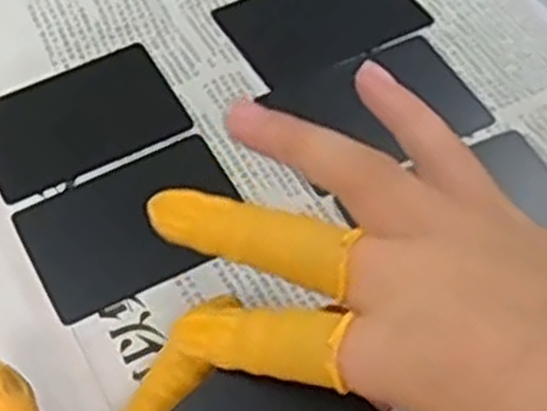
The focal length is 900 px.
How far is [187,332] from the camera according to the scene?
0.866 ft

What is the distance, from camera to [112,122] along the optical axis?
37.3 centimetres

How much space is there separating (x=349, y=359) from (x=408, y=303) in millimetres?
21

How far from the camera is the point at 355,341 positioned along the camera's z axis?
247 millimetres

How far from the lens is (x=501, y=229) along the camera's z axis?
26.8 cm

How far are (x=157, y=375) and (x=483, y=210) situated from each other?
0.11 m

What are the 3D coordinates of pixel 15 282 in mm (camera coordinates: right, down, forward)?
(-99, 29, 332)

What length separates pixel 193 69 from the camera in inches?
15.39

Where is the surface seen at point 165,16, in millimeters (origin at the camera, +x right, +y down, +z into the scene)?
(-49, -85, 404)

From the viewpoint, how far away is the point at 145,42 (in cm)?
39.7

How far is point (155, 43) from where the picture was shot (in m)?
0.40

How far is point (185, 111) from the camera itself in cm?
37.9

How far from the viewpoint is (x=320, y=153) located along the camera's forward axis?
0.27 m

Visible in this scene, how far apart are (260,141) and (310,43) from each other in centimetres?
14.9

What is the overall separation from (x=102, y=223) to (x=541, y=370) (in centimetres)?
17.5

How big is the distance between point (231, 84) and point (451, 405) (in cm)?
18.9

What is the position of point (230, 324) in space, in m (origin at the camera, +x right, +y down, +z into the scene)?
(-0.013, 0.034, 0.259)

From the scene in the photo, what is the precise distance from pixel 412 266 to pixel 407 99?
0.198ft
